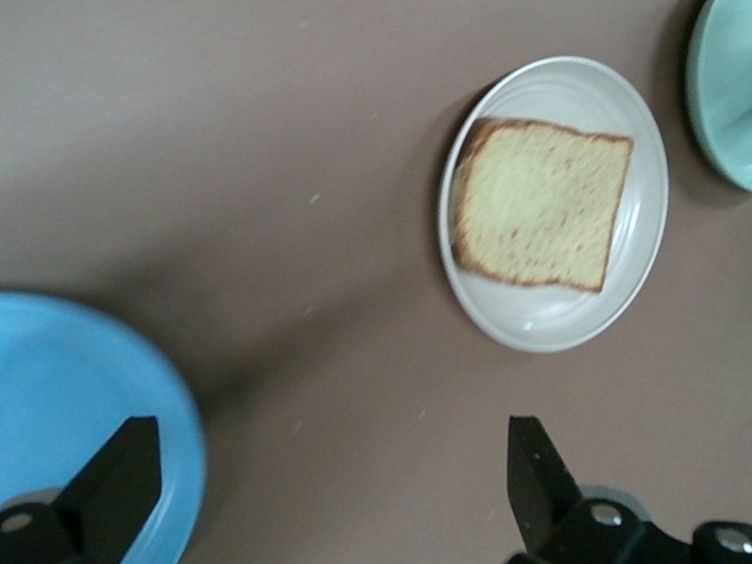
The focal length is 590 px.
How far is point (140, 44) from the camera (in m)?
0.298
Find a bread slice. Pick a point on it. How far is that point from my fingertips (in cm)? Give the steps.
Where the fingertips would meet: pixel (336, 428), depth ≈ 16.4 cm
Bread slice: pixel (539, 184), depth ≈ 39.0 cm
Ahead = object depth - fingertip depth = 39.0 - 16.4 = 22.6 cm
Right of the fingertips ≈ 12.0 cm
Down from the fingertips ≈ -7.6 cm
Distance = √(ahead² + right² + down²) = √(22.6² + 12.0² + (-7.6)²) = 26.7 cm
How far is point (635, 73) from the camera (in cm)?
45.0
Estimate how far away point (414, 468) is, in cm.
39.7
